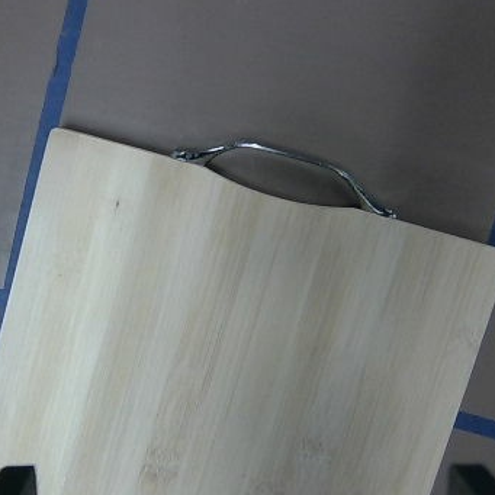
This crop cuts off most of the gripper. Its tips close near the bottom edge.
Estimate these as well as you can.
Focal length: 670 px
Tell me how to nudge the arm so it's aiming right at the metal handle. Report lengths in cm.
Right: 8.1 cm / up: 5.6 cm.

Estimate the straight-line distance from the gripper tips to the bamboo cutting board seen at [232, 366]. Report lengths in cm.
18.8 cm.

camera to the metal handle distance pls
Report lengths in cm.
34.5 cm.

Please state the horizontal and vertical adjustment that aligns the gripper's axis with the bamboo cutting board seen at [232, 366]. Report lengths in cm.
Right: 1.2 cm / down: 2.8 cm.

